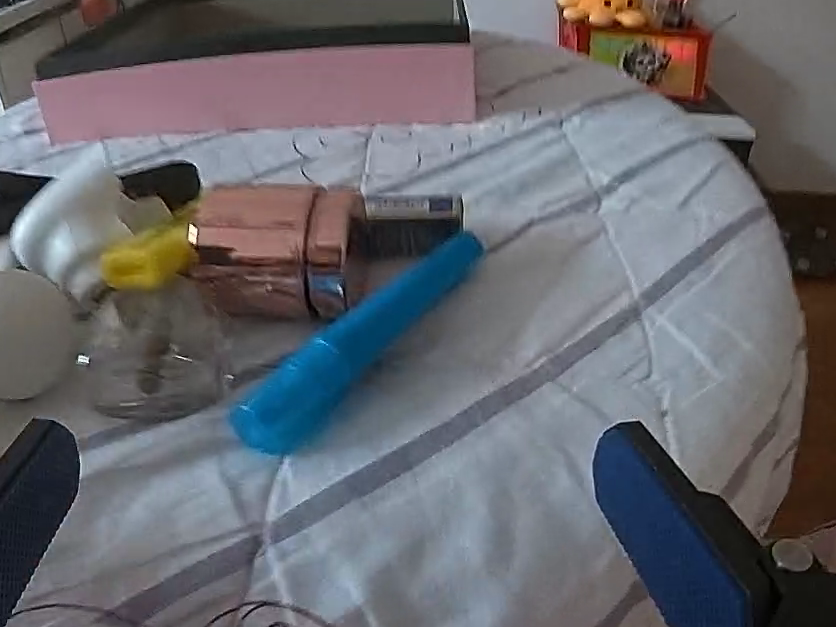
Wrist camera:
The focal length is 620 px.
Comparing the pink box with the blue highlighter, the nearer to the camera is the blue highlighter.
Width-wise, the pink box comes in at four centimetres.
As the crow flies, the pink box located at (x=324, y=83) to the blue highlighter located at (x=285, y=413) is twenty-three centimetres.
